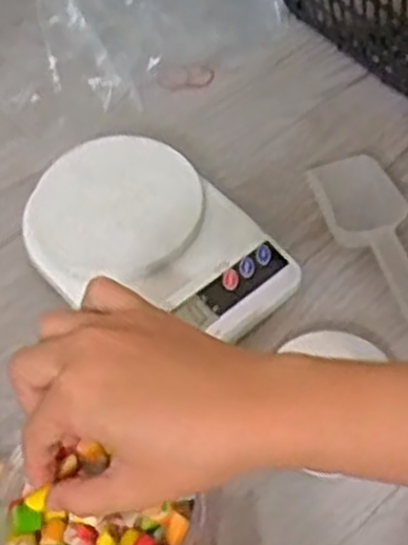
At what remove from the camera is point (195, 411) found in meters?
0.314

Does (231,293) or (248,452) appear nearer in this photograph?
(248,452)

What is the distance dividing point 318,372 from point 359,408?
2.1cm

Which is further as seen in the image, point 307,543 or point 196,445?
point 307,543

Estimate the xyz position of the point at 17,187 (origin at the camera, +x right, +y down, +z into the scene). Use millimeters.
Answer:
(-135, -62, 614)

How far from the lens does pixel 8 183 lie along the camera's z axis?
619mm

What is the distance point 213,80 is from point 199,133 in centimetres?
5.6

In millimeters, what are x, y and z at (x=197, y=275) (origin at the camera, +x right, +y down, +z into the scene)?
(-4, 2, 544)

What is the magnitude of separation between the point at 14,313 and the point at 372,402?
0.308m

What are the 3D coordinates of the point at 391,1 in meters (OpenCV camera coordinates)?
(0.128, -0.185, 0.553)

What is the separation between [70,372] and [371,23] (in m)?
0.386

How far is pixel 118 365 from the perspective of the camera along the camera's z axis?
32.5 cm

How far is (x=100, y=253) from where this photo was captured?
1.773 ft

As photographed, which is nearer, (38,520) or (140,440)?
(140,440)

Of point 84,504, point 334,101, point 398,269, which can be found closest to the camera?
point 84,504

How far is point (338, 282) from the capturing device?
0.550 m

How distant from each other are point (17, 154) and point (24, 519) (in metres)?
0.332

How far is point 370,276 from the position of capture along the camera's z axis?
1.770 ft

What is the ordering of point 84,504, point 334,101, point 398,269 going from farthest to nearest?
point 334,101 → point 398,269 → point 84,504

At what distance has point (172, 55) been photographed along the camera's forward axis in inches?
26.18

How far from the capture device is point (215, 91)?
65.9 centimetres

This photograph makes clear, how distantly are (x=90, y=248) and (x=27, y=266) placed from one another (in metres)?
0.056

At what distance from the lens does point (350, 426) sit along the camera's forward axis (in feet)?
1.025
